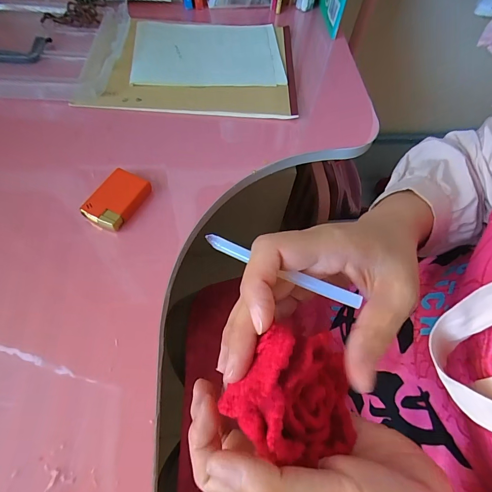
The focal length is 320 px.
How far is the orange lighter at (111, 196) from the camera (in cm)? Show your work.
Edge pixels: (139, 176), (94, 224)
True span ≈ 6.1 cm
Span in the image = √((139 − 94)² + (224 − 176)²) = 66 px
Distance from the camera = focal length × true span ÷ span in the image = 320 × 6.1 ÷ 66 = 29.6 cm
